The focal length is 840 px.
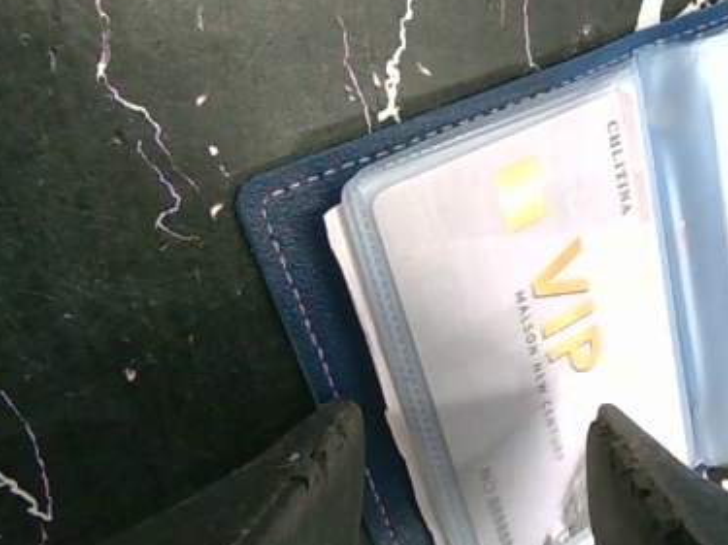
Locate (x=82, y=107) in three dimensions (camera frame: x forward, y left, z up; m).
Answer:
(0.126, 0.039, 0.023)

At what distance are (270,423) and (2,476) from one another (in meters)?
0.04

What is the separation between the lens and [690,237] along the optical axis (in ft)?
0.52

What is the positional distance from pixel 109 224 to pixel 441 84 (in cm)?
5.8

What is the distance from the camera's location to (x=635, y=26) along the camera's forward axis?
0.15 metres

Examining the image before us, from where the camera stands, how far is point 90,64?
0.12 m

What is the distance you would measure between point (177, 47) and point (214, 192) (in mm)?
22

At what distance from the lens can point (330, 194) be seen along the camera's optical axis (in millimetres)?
141

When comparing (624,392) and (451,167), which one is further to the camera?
(624,392)

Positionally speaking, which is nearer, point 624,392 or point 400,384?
point 400,384

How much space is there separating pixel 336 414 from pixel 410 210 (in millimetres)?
35

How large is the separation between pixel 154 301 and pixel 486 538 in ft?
0.25

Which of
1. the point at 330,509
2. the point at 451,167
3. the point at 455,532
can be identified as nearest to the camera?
the point at 330,509

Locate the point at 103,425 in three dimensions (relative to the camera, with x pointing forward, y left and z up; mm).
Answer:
(139, 41, -25)

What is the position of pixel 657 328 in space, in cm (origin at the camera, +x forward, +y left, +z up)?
(16.3, -5.9, -1.1)

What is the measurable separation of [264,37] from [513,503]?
0.316 feet

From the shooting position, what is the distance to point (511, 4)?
0.476ft

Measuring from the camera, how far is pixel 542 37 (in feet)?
0.49

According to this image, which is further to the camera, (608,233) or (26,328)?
(608,233)

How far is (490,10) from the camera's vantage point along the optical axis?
14.4 centimetres

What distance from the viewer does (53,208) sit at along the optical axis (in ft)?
0.42

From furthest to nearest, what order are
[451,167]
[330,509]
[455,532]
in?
[455,532] → [451,167] → [330,509]

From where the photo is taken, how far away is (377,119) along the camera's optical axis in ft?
0.47
